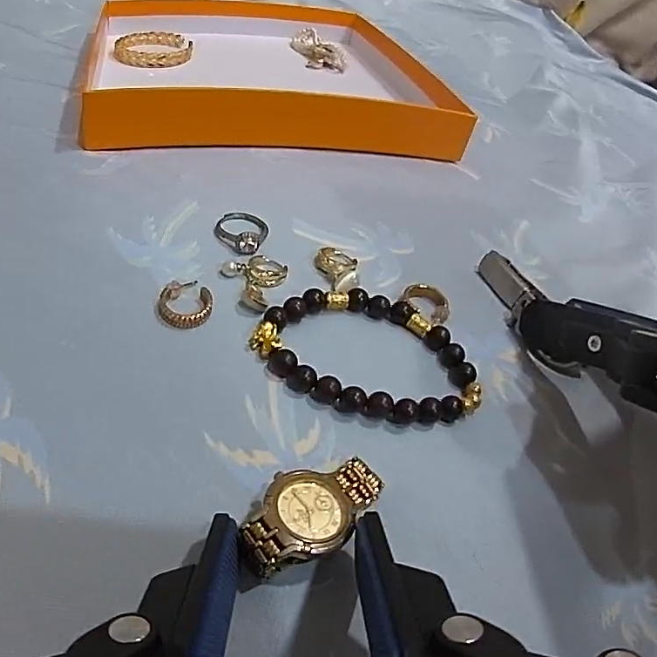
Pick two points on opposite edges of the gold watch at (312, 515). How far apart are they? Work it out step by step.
Physical size ≈ 2.1 cm
Edges: (294, 470), (328, 554)
Apparent size = √((328 - 294)² + (554 - 470)²) = 91 px
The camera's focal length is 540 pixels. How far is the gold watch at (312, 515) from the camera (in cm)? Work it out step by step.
Distance from the camera = focal length × physical size / apparent size = 540 × 2.1 / 91 = 12.5 cm
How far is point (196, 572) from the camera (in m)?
0.096
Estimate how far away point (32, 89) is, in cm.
25.9
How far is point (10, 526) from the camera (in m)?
0.118
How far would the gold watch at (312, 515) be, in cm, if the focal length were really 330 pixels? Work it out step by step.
Distance from the camera = focal length × physical size / apparent size = 330 × 2.1 / 91 = 7.6 cm
